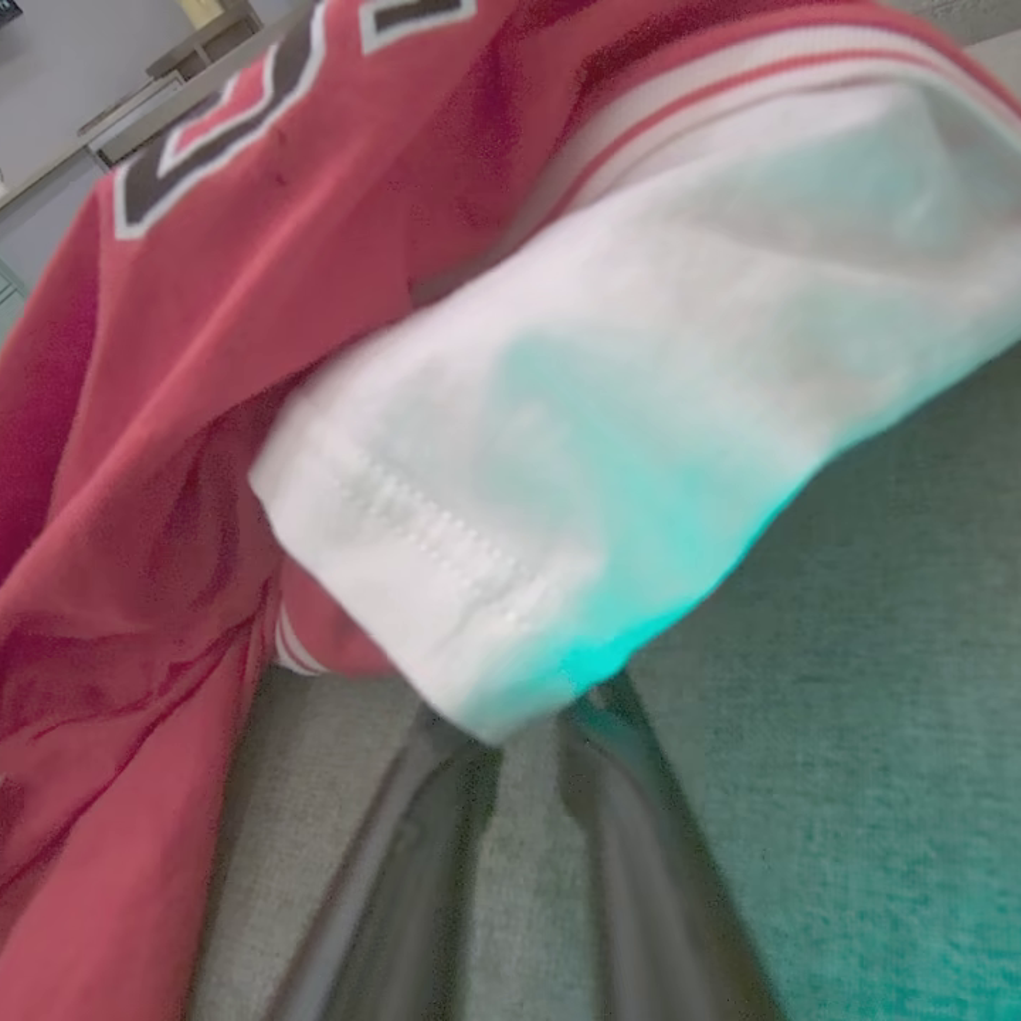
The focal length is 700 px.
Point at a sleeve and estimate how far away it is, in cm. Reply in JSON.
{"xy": [695, 356], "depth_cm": 8.0}
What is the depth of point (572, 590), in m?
0.077
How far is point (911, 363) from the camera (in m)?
0.084
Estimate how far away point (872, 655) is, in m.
0.104
